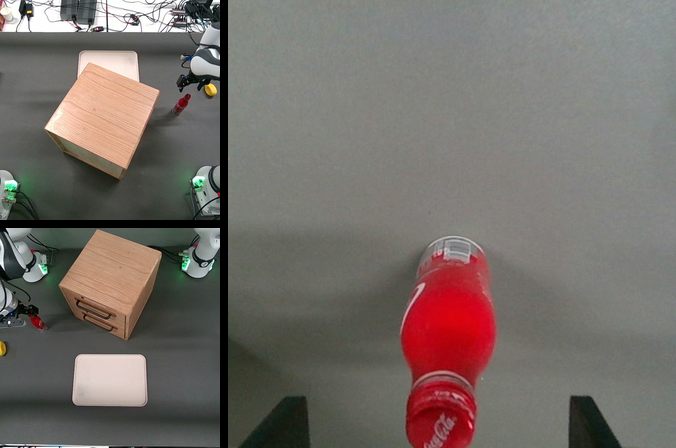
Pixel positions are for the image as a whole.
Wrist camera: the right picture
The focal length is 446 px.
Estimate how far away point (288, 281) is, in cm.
33.9
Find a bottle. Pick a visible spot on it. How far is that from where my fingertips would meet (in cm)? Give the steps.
Where the fingertips would meet: pixel (433, 405), depth ≈ 15.5 cm
Bottle: pixel (446, 333), depth ≈ 20.7 cm
Forward = object depth - fingertip depth = 20.7 - 15.5 = 5.2 cm
Right of the fingertips ≈ 0.3 cm
Down from the fingertips ≈ -1.6 cm
Total distance = sqrt(forward^2 + right^2 + down^2) = sqrt(5.2^2 + 0.3^2 + (-1.6)^2) = 5.4 cm
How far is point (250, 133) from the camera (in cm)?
30.6
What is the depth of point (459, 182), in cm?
32.1
